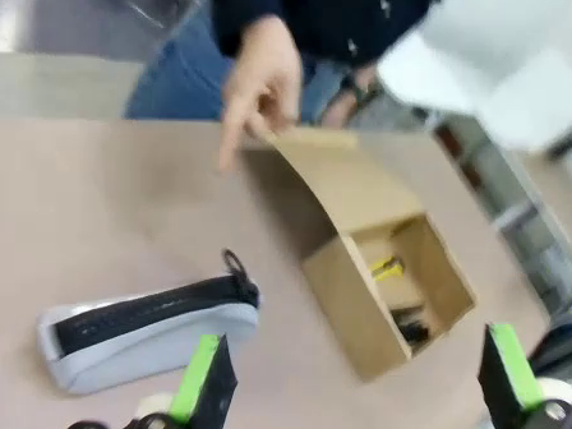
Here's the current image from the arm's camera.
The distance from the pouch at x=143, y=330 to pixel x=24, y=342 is 4.9 inches.
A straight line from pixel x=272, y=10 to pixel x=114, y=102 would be 52.7 inches long.
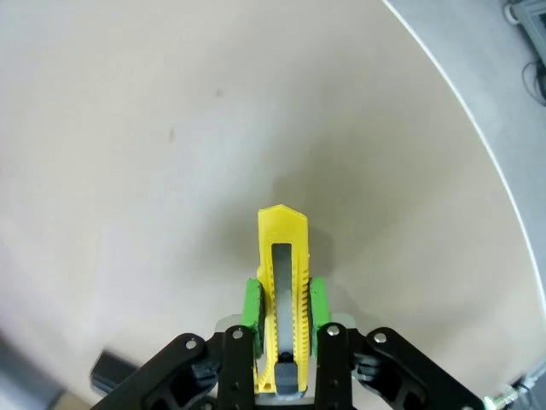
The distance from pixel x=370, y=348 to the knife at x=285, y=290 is 1.9 inches.
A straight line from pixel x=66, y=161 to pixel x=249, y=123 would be 4.6 inches long.
